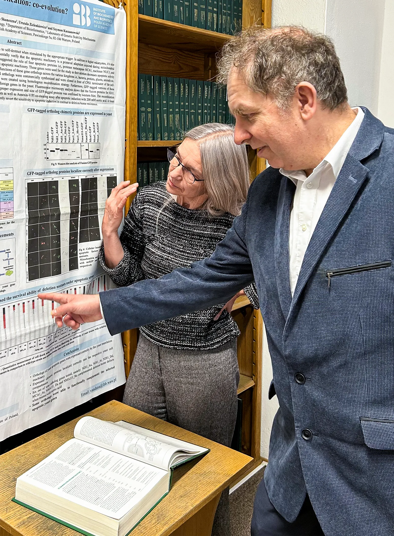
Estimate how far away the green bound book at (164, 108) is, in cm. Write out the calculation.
Edge pixels: (163, 76), (164, 140)
True size ≈ 24.7 cm
Size in the image = √((164 - 163)² + (140 - 76)²) = 64 px
Focal length ≈ 520 px
Depth = focal length · true size / size in the image = 520 · 24.7 / 64 = 200.7 cm
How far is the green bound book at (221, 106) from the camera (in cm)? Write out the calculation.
Edge pixels: (222, 85), (221, 122)
True size ≈ 16.7 cm
Size in the image = √((222 - 221)² + (122 - 85)²) = 37 px
Depth = focal length · true size / size in the image = 520 · 16.7 / 37 = 234.7 cm
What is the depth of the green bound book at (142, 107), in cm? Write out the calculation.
Edge pixels: (142, 73), (142, 140)
True size ≈ 24.6 cm
Size in the image = 140 - 73 = 67 px
Depth = focal length · true size / size in the image = 520 · 24.6 / 67 = 190.9 cm
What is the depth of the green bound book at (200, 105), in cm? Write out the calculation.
Edge pixels: (200, 80), (199, 125)
True size ≈ 19.0 cm
Size in the image = √((200 - 199)² + (125 - 80)²) = 45 px
Depth = focal length · true size / size in the image = 520 · 19.0 / 45 = 219.6 cm
